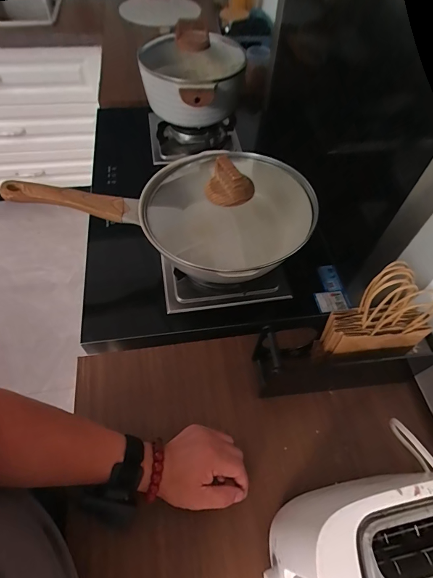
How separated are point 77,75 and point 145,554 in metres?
1.629

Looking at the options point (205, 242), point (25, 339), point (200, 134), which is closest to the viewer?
point (205, 242)

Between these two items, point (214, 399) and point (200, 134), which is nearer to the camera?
point (214, 399)

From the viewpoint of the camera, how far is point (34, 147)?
57.13 inches

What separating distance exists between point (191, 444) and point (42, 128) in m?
1.500

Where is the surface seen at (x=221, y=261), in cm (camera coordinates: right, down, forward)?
(0.9, -5.0, 60.1)

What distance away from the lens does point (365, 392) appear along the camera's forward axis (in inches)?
20.44

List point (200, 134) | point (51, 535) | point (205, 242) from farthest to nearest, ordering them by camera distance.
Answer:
point (200, 134) → point (205, 242) → point (51, 535)

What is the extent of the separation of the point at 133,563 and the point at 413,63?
1.040m

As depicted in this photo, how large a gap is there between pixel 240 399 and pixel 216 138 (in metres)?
0.665

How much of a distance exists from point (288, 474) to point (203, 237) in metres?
0.398

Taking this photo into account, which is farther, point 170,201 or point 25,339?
point 25,339

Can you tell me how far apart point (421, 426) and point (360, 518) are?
27.0 centimetres

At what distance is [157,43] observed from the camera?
0.746 meters

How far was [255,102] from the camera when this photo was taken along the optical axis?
1.037 meters

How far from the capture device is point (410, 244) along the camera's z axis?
45.8 cm

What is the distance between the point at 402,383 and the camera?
1.733 ft

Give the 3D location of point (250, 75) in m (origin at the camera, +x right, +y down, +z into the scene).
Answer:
(0.099, -0.621, 0.965)

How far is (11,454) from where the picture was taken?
1.117 feet

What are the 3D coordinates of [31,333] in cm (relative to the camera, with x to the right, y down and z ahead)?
(-77.4, 18.6, 138.9)

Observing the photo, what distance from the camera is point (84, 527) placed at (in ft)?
1.286

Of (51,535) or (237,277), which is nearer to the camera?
(51,535)

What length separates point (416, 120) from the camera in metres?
0.839
